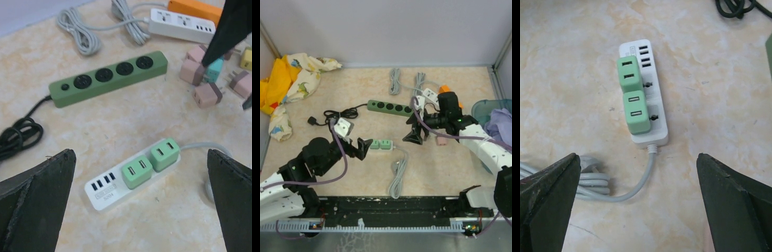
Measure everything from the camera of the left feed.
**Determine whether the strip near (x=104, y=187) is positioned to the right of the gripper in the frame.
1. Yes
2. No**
2. No

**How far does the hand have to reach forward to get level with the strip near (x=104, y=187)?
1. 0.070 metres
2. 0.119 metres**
1. 0.070 metres

